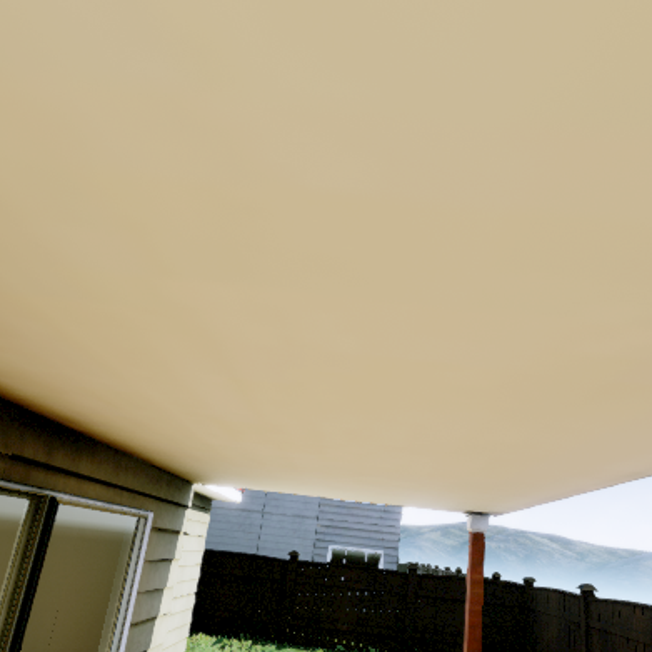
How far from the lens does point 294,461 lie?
3.29 m

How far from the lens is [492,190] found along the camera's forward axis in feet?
2.57

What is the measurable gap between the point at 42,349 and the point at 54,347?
0.20 feet

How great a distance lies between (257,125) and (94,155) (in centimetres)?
27

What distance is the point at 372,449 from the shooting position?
8.68 feet

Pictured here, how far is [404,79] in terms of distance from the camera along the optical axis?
25.2 inches

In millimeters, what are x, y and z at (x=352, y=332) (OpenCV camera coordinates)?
(70, 23, 1318)

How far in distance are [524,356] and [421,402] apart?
544mm

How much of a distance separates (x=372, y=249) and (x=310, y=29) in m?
0.41

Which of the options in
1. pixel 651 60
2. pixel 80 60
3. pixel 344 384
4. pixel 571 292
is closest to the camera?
pixel 651 60

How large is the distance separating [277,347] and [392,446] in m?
1.24

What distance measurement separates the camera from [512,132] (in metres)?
0.68

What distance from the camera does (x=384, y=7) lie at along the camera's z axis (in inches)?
22.4

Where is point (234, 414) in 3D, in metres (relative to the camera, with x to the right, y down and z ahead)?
(-0.39, 0.39, 2.29)

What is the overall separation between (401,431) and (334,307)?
1.15 meters

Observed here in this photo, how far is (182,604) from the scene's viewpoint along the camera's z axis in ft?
28.8

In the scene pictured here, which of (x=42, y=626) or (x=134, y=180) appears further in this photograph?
(x=42, y=626)

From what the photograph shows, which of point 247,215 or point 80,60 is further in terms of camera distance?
point 247,215

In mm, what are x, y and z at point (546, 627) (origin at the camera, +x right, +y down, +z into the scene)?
(5054, 6920, 11155)

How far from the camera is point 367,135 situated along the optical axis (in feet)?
2.38

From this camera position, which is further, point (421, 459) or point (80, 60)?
point (421, 459)

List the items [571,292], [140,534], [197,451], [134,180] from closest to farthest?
1. [134,180]
2. [571,292]
3. [197,451]
4. [140,534]

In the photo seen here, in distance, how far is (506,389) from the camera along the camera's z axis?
5.10ft
